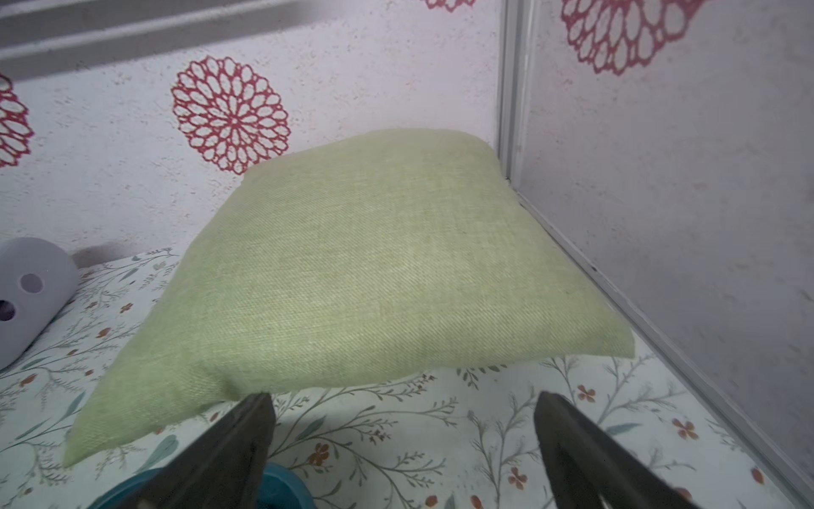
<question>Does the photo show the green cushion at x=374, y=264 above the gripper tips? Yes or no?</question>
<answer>Yes</answer>
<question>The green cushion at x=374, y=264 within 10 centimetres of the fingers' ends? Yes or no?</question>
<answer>No</answer>
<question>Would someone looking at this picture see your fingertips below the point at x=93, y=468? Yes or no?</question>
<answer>No</answer>
